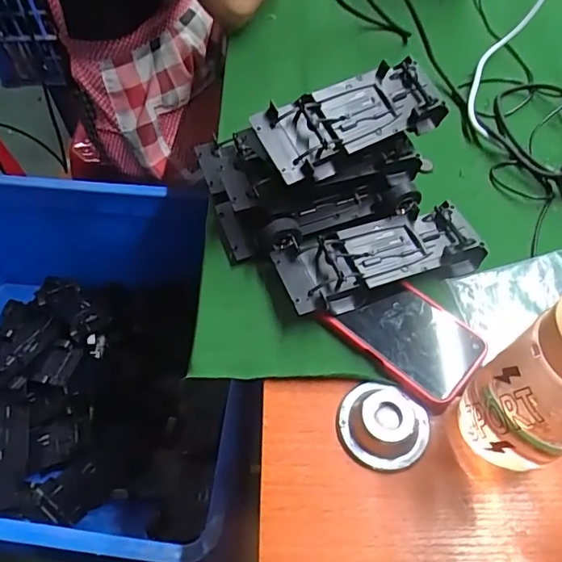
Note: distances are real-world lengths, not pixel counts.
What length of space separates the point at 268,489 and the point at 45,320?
67.6cm

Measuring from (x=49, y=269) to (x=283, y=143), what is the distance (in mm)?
674

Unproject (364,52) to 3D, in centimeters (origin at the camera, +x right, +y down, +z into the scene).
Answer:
(11.9, -32.6, 72.2)

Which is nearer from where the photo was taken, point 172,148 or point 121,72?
point 121,72

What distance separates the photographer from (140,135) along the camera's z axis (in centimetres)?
82.1

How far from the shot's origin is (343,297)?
17.61 inches

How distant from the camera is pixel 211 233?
1.666ft

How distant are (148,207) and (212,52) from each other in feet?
0.905

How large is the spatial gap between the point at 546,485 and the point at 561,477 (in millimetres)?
15

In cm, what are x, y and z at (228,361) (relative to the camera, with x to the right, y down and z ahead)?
(-4.5, 6.8, 43.1)

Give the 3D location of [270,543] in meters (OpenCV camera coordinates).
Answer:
(-0.007, 0.186, 0.357)

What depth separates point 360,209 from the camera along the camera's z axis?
504 mm

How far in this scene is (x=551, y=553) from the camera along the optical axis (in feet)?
1.186

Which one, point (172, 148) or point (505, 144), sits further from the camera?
point (172, 148)

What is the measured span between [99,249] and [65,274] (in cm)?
12.9

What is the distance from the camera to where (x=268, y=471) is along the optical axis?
0.386 metres

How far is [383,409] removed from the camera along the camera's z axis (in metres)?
0.399

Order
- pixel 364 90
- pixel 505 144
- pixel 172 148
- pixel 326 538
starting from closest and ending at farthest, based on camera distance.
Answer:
pixel 326 538, pixel 364 90, pixel 505 144, pixel 172 148

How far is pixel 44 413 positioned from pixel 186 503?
288 mm

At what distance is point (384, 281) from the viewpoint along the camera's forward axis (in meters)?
0.449

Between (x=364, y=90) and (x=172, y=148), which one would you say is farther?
(x=172, y=148)

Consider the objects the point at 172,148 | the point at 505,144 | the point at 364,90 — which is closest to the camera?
the point at 364,90

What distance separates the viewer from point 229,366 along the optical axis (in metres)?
0.428
